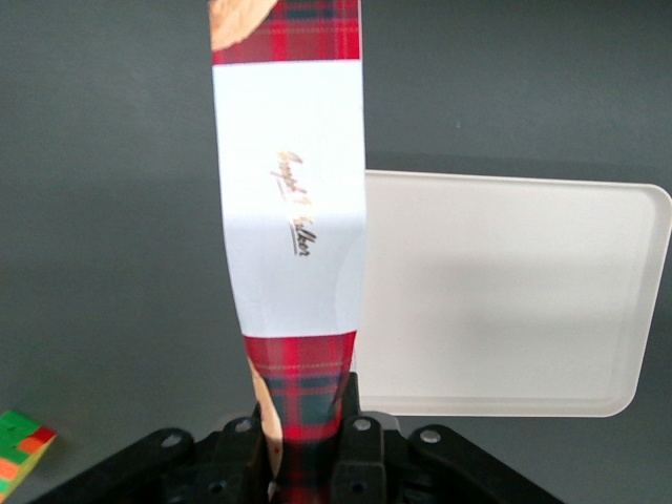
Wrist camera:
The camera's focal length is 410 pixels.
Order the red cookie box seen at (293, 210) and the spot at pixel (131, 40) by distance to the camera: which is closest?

The red cookie box seen at (293, 210) is nearer the lens.

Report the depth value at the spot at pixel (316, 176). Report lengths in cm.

I'd say 10.1 cm.

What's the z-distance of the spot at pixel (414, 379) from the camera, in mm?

That's 466 mm.

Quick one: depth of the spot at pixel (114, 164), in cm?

I'd estimate 40.1 cm.

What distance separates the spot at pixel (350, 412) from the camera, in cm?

Close to 12.5 cm.

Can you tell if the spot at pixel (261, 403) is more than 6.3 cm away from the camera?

yes

